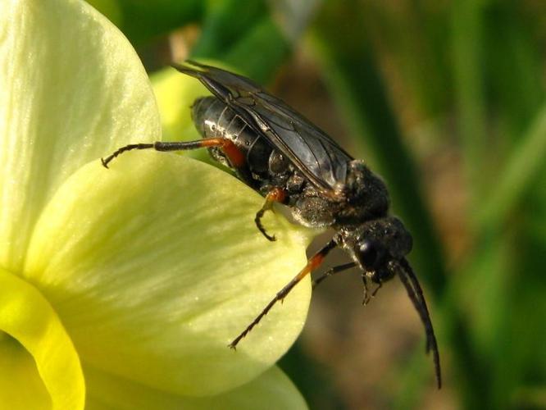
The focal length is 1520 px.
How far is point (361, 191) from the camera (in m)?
0.065
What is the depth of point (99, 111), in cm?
5.9
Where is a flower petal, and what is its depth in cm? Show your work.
Position in the image: (168, 272)
Edge pixels: (45, 213), (296, 334)
Span in pixels = √((296 − 45)² + (334 − 213)²) = 279 px
True span ≈ 1.1 cm
Depth = focal length × true span ÷ span in pixels = 1520 × 1.1 ÷ 279 = 6.0 cm
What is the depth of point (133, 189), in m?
0.059
